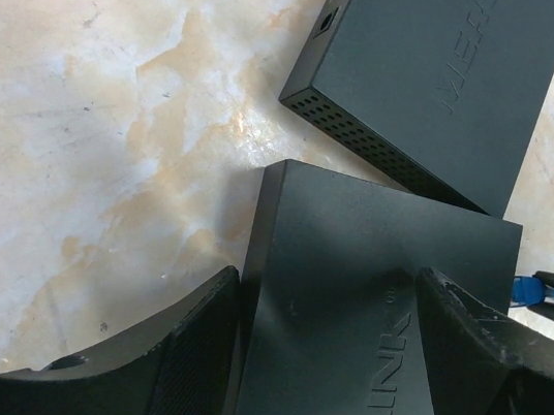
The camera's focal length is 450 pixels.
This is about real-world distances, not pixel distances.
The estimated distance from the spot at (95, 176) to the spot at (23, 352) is 54 mm.
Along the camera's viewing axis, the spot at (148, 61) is 145 mm out.
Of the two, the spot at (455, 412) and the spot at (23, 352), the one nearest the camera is the spot at (455, 412).
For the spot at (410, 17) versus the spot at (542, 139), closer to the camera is the spot at (410, 17).
